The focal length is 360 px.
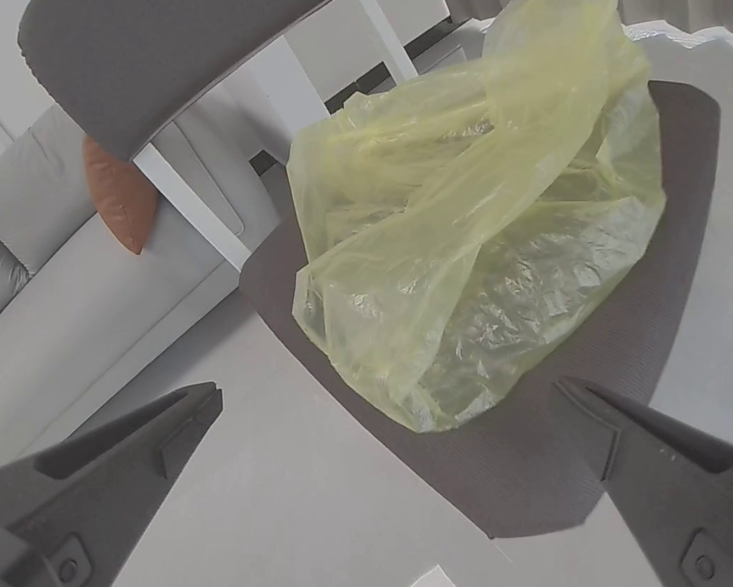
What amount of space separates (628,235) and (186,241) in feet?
2.676

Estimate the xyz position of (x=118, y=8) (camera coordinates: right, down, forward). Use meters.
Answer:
(-0.231, -0.241, 0.220)

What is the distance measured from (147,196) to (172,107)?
0.465 metres

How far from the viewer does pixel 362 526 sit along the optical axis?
0.603m

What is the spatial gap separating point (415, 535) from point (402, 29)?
1.930 m

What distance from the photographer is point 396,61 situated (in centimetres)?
44.4

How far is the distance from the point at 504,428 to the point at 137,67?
397 mm

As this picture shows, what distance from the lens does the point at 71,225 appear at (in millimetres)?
1005

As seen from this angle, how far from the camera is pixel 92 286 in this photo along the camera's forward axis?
0.734m

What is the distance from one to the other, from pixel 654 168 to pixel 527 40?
0.481 ft

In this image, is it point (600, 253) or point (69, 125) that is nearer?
point (600, 253)

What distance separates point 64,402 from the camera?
82.7cm

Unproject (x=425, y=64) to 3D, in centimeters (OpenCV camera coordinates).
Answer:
(29.1, -109.9, 151.6)

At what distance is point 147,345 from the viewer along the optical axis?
87.9cm

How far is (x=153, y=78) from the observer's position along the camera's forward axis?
265mm

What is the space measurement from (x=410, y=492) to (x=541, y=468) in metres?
0.501

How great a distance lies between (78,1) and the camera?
0.655 feet

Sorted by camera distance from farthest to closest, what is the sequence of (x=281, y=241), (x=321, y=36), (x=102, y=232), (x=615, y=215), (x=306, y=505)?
(x=321, y=36) > (x=102, y=232) > (x=306, y=505) > (x=281, y=241) > (x=615, y=215)

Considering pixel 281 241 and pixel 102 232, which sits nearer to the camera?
pixel 281 241

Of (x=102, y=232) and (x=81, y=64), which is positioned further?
(x=102, y=232)

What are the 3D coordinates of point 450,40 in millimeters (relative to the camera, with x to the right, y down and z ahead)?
(449, -1300, 1563)

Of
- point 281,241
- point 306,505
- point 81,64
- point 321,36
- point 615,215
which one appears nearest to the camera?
point 615,215

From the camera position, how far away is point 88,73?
23.1cm
